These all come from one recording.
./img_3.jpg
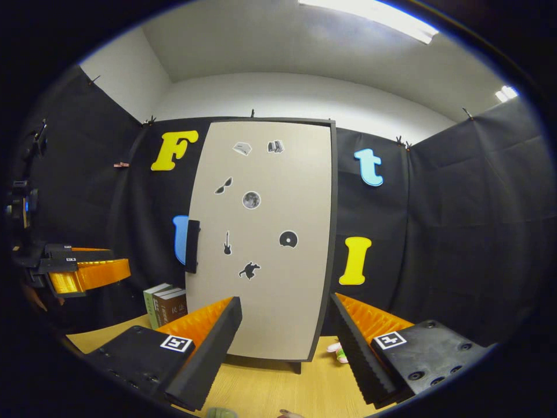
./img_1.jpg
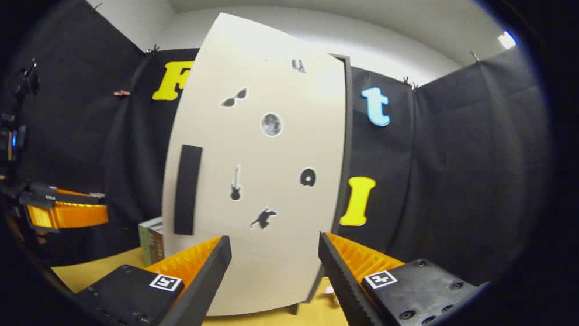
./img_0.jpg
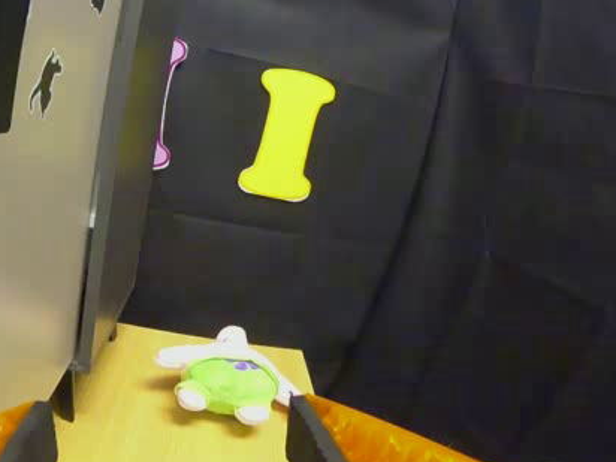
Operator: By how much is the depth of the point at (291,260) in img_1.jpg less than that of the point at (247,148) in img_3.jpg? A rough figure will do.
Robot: 0.09 meters
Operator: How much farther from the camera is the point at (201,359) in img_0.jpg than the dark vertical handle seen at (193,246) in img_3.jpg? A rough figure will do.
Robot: 0.22 meters
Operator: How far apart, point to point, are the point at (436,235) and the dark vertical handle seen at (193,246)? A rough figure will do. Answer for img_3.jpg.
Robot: 1.07 meters
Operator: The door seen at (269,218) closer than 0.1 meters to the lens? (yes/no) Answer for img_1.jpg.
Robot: no
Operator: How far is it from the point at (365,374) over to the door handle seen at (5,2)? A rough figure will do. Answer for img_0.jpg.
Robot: 1.14 meters
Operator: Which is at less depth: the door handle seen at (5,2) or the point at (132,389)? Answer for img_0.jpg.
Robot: the door handle seen at (5,2)
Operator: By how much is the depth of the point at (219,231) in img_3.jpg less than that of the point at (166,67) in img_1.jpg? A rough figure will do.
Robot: 0.35 meters
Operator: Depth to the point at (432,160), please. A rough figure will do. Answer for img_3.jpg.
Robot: 0.79 meters
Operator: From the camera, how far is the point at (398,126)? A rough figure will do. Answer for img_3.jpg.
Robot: 1.08 meters
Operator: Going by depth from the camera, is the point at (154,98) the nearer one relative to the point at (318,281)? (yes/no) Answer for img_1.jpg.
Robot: no
